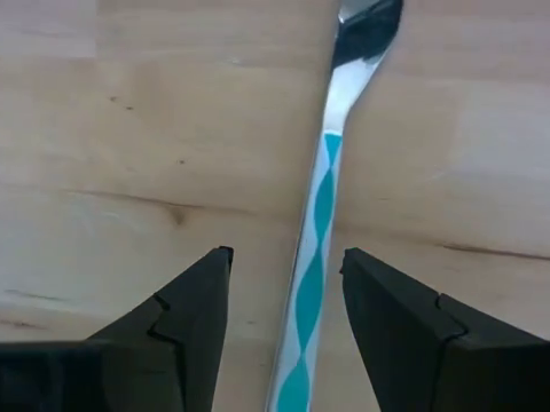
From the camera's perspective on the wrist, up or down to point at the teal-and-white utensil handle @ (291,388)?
down
